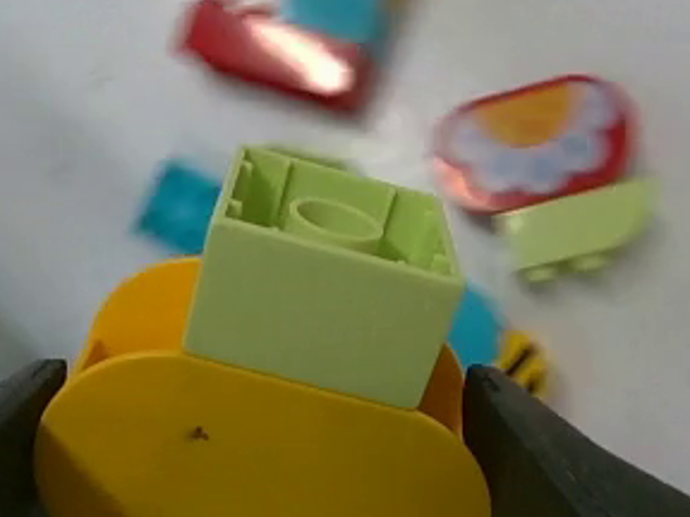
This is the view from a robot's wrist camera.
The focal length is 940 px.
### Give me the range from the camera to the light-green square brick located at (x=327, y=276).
Close to 111 millimeters.

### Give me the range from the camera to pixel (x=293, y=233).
Close to 117 millimeters.

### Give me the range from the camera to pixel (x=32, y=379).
Close to 132 millimeters.

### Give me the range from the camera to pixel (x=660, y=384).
Close to 319 millimeters.

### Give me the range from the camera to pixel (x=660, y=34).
Close to 324 millimeters.

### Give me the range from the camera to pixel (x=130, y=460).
Close to 118 millimeters.

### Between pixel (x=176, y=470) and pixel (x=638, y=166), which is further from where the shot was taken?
Pixel (x=638, y=166), it's more distant.

